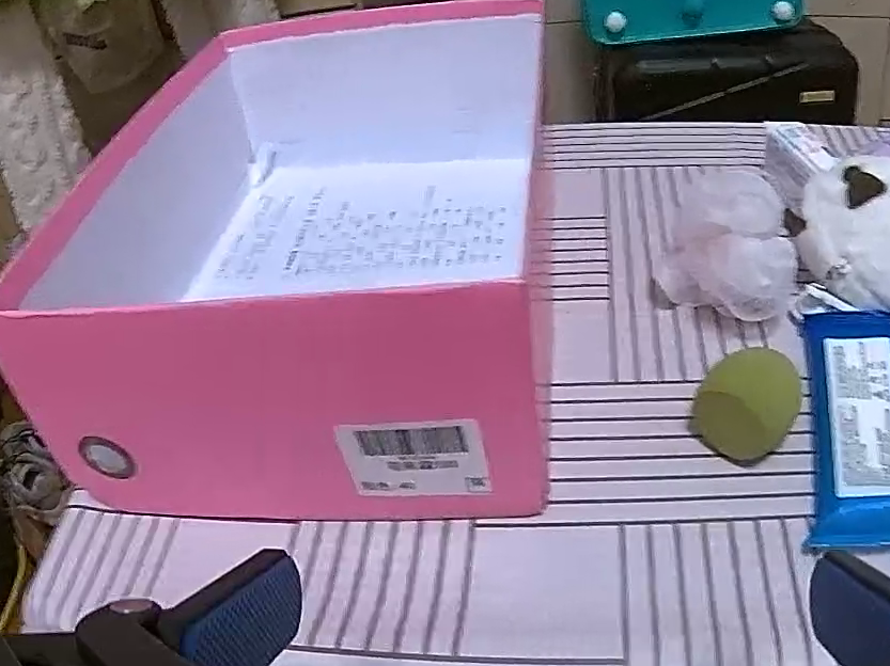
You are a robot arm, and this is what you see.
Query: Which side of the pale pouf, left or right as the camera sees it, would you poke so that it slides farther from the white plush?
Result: right
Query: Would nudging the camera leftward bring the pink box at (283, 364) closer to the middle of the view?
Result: yes
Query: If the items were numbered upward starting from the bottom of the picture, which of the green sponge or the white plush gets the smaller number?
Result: the green sponge
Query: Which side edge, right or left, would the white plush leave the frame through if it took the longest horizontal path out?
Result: left
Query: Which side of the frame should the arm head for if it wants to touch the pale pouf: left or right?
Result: right
